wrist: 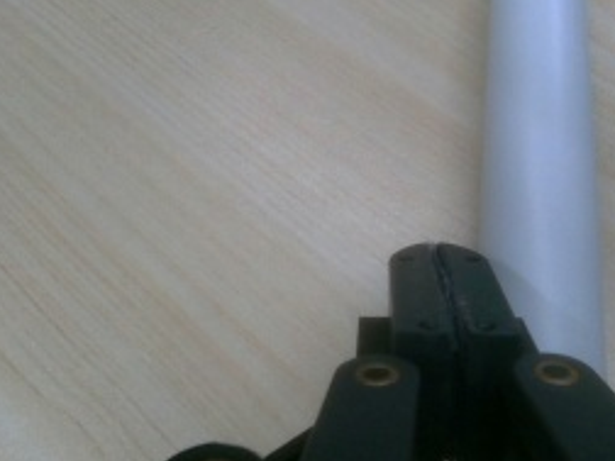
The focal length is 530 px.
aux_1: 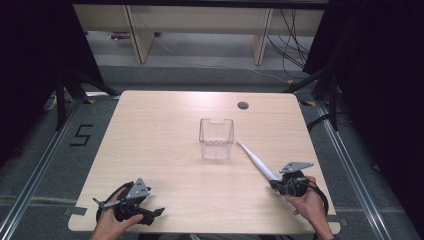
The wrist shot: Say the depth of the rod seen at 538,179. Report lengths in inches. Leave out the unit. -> 4.7
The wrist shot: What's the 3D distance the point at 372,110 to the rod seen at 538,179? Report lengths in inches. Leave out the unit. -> 2.0
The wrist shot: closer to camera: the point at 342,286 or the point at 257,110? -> point at 342,286
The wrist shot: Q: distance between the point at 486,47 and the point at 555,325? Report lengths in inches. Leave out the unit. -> 3.6
